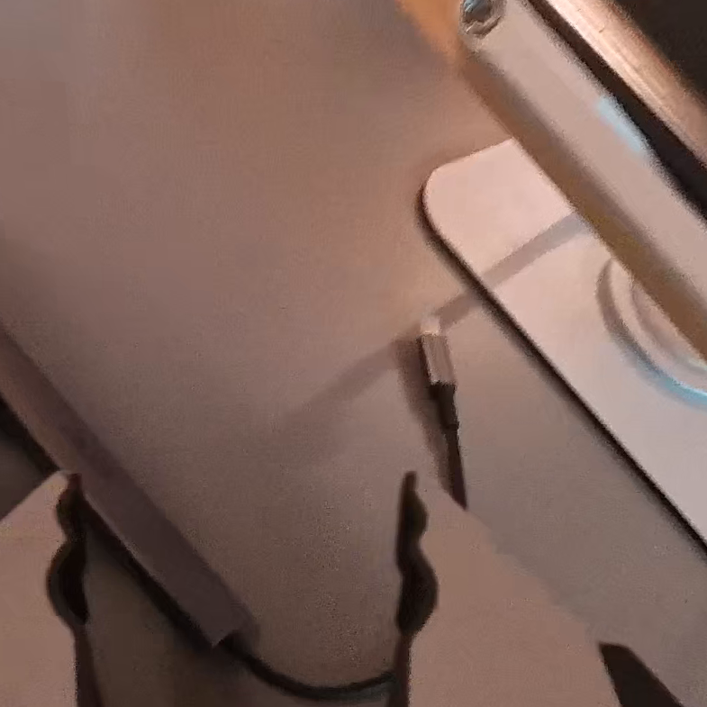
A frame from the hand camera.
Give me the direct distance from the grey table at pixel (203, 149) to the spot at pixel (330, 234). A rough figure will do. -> 6 centimetres
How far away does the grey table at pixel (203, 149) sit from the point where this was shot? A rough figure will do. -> 30 centimetres
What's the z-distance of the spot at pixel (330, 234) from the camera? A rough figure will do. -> 30 centimetres
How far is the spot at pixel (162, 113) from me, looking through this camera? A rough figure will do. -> 31 centimetres
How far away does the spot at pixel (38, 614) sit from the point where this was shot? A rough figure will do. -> 8 centimetres
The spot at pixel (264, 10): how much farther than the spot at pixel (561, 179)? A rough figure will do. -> 13 centimetres
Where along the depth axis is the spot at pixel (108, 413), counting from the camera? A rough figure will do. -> 22 centimetres
